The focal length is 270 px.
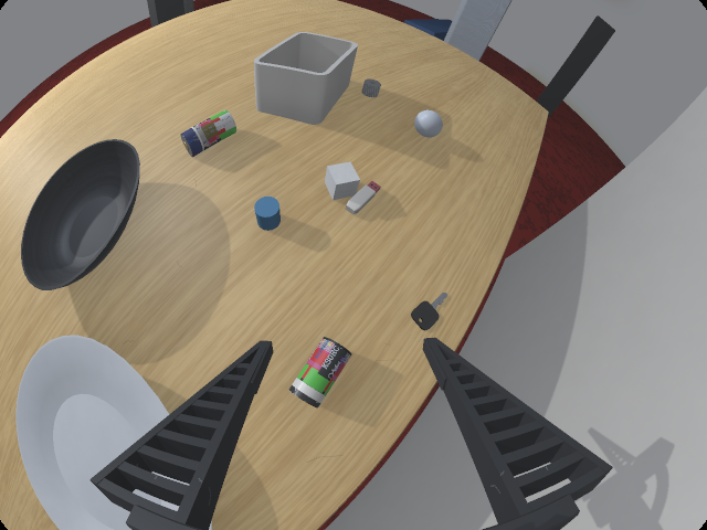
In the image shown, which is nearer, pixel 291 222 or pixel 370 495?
pixel 291 222

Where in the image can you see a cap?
[267,213]

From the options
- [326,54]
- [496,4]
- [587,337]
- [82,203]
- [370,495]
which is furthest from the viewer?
[496,4]

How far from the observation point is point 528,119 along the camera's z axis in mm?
479

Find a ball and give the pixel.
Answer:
(429, 124)

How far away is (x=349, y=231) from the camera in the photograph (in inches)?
10.31

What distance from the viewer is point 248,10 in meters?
0.51

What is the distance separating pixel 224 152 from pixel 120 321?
0.705 feet

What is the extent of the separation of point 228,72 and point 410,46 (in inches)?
17.47

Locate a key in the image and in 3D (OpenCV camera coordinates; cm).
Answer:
[428, 313], at (6.9, 4.4, 24.1)

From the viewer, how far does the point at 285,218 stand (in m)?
0.26

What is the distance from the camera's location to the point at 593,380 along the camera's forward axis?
0.29 metres

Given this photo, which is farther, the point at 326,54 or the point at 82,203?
the point at 326,54

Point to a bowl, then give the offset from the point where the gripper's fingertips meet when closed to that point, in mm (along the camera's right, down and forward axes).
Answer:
(80, 214), offset (-325, -93, 97)

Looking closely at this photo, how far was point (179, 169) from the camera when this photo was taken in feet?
0.83

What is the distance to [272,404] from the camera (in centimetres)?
18.8

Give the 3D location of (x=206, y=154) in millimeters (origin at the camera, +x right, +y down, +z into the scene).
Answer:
(-174, -131, 269)

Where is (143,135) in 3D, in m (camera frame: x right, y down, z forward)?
(-0.291, -0.180, 0.266)

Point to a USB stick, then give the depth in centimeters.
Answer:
(362, 198), 26.9 centimeters

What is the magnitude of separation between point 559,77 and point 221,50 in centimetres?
219.7

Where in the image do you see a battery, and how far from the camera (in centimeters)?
(320, 372), 18.2 centimeters

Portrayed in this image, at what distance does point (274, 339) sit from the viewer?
209mm

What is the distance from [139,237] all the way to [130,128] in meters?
0.21
